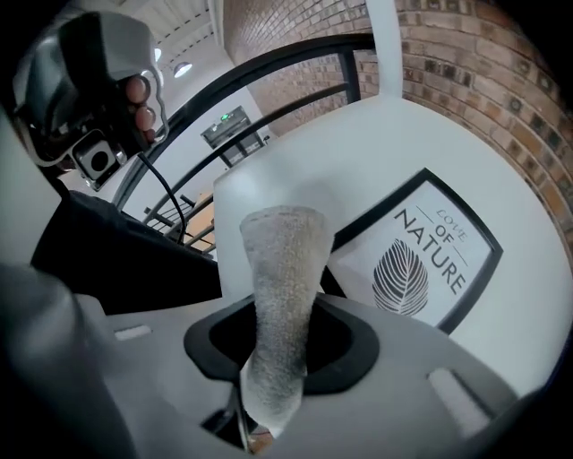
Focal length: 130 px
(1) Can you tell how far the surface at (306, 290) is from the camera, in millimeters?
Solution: 78
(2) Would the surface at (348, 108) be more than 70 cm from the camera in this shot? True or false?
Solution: False
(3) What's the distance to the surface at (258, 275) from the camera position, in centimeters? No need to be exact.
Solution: 8
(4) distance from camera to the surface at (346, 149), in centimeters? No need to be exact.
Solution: 22
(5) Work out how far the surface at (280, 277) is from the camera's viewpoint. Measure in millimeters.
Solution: 79
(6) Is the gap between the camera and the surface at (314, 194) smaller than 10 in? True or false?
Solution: True
